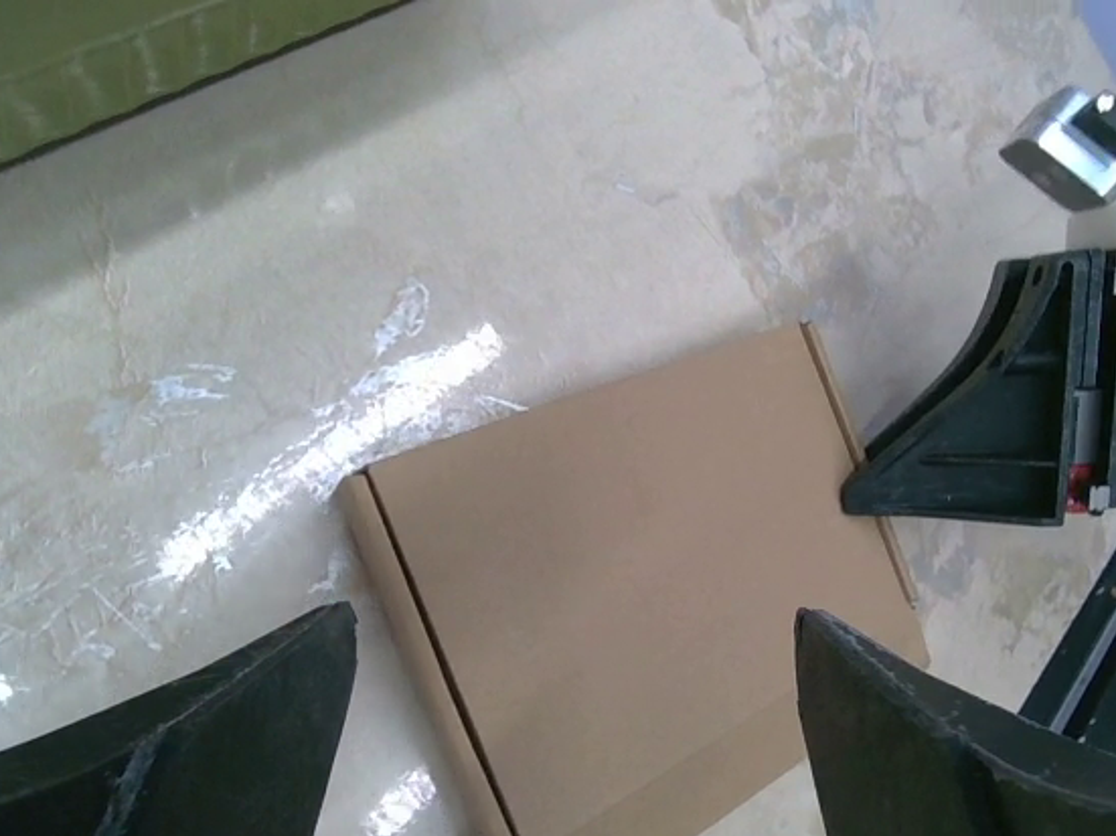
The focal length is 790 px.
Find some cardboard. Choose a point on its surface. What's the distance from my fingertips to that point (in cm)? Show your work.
Where the fingertips would meet: at (570, 622), depth ≈ 14.8 cm
Cardboard: at (594, 565), depth ≈ 26.9 cm
Ahead = object depth - fingertip depth = 26.9 - 14.8 = 12.1 cm
Right of the fingertips ≈ 0.1 cm
Down from the fingertips ≈ 0.1 cm
Distance = sqrt(ahead^2 + right^2 + down^2) = sqrt(12.1^2 + 0.1^2 + 0.1^2) = 12.1 cm
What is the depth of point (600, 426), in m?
0.28
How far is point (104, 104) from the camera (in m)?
0.22
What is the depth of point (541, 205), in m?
0.32
